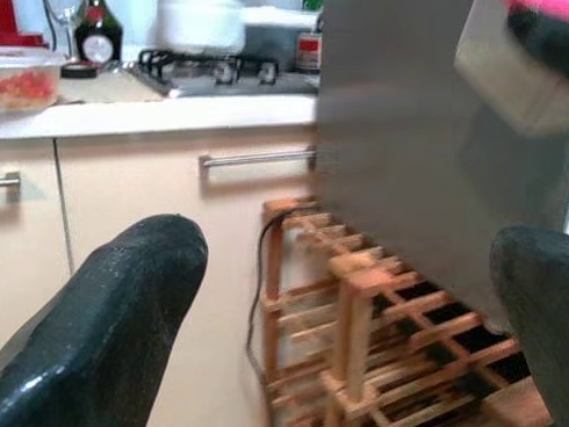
Question: Is the point at (229, 20) in excess of 400 millimetres from the lens?
Answer: yes

Question: What's farther from the viewpoint: the white pot near (201, 8) or the point at (65, 100)?
Answer: the white pot near (201, 8)

Question: Let me know the depth of the point at (272, 330).
Answer: about 872 millimetres

Question: Compared with the point at (501, 378), is the point at (76, 48) closer to the camera?
Answer: no

Question: How far off is the white pot near (201, 8) from the point at (76, 48)?
Answer: about 276 millimetres

Question: Depth to the point at (141, 70), please.
Answer: about 943 millimetres

Question: What depth does the camera see the point at (72, 35) at?
Answer: about 962 millimetres

Question: distance the point at (501, 378) and the point at (72, 35)
Answer: about 970 millimetres

